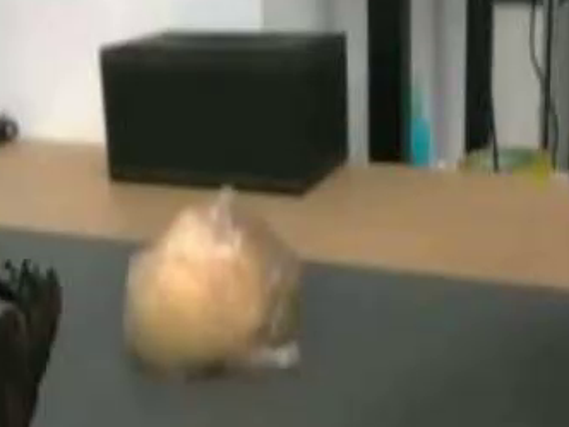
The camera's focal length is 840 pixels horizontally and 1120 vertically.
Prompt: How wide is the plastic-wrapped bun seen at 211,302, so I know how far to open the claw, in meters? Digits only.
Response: 0.094

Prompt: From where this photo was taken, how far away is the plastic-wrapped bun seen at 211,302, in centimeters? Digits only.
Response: 43.2

